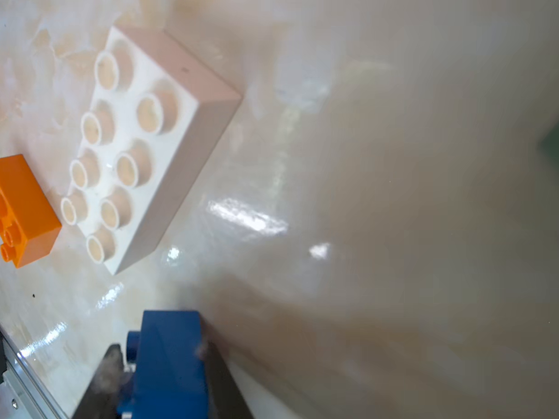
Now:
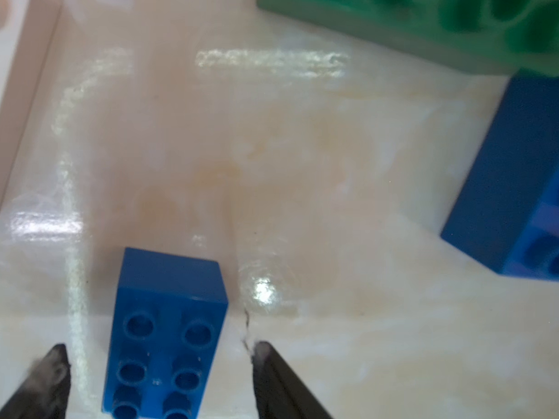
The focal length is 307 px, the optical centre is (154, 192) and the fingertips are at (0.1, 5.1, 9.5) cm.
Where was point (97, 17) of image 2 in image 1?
[276, 115]
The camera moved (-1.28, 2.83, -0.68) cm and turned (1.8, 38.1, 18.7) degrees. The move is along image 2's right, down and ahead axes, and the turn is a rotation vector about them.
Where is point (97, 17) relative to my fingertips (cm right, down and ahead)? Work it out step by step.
Match in image 1: (276, 115)
Lens distortion: small
Without the rotation = (276, 115) rotated by (-1.8, -38.1, -18.7) degrees = (37, 125)
Parallax in y = 125 - 17 = 108 px
Pixels from centre = 125 - 192 = -67 px
Depth = (focal length * move down - pixels from centre * move ahead) / parallax = (307 * 2.83 - (-67) * (-0.68)) / 108 = (868.81 - 45.56) / 108 = 823.25 / 108 = 7.6 cm
Right of the camera: about -1.4 cm
Down from the camera: about -4.1 cm
From the fingertips = (right, down, depth) - fingertips = (-1.4, -4.1, 7.6) - (0.1, 5.1, 9.5) = (-1.5, -9.2, -1.9) cm
Is that point where the fingertips would close? no
